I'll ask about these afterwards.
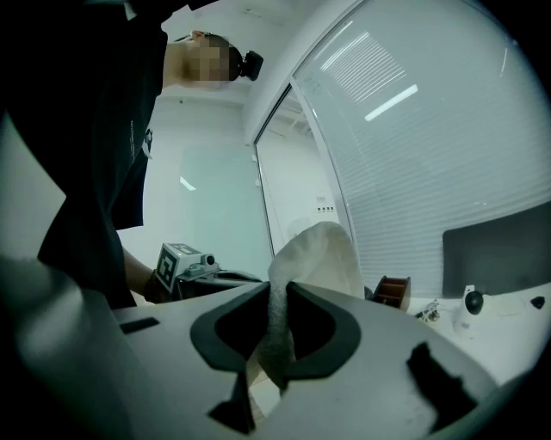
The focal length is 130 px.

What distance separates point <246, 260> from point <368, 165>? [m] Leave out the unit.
1.27
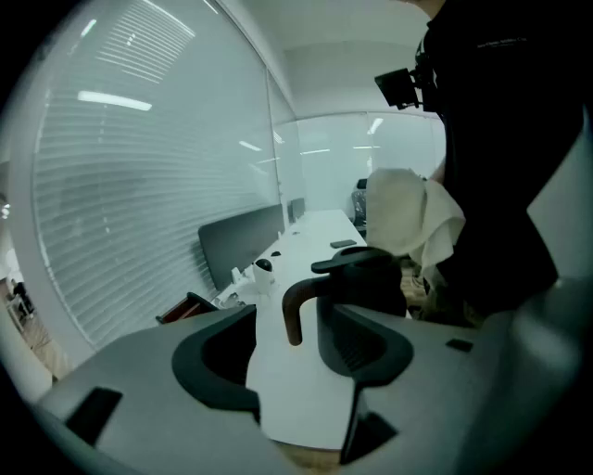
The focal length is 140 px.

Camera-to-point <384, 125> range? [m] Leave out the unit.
1.64
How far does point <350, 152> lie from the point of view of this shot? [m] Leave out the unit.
1.90
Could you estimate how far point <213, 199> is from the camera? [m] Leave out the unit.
0.49
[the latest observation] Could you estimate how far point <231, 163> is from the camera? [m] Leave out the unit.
0.58
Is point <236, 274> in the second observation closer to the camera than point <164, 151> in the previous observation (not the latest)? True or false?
True.
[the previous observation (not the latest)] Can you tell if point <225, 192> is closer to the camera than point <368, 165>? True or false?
False.
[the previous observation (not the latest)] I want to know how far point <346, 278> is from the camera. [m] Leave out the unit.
0.13
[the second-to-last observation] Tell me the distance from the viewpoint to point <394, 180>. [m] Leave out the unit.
0.41
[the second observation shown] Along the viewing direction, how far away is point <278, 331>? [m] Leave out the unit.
0.30
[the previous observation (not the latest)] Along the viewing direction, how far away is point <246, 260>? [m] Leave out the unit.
1.30
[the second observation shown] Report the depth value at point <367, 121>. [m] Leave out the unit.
1.68
